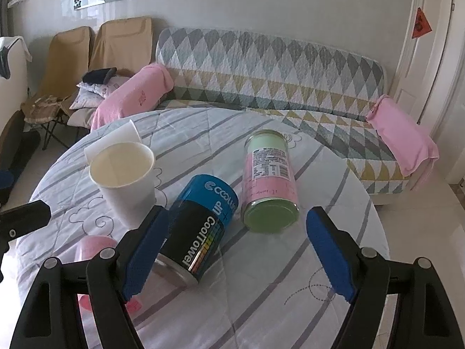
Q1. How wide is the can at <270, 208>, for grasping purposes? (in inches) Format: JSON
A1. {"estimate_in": 2.4}

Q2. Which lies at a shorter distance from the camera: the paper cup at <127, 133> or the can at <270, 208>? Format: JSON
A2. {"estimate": "can"}

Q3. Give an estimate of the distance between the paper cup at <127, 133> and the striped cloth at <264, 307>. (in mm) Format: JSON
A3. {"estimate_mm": 277}

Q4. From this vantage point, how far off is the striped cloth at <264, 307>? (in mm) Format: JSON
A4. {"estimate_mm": 176}

